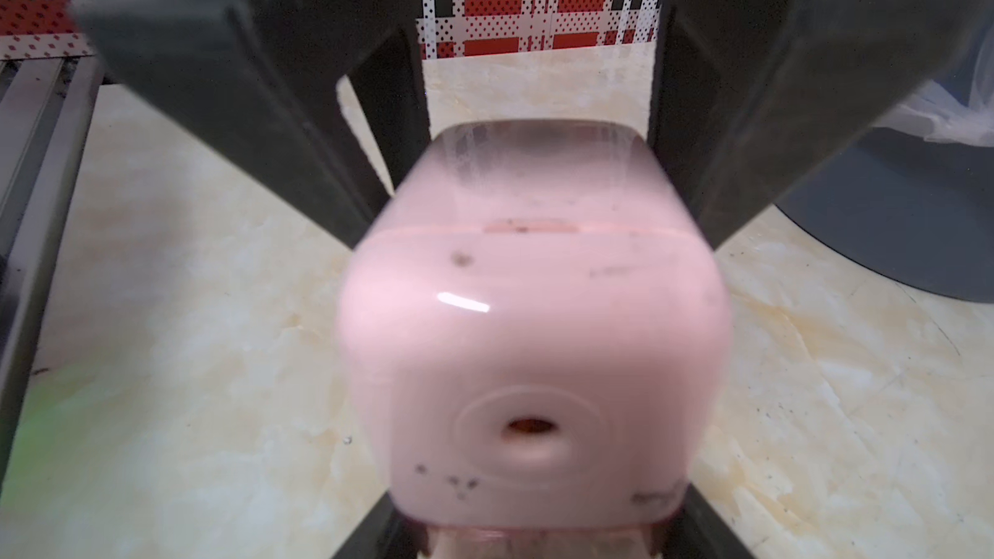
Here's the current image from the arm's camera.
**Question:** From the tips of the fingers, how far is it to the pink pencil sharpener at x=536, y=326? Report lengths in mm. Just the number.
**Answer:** 66

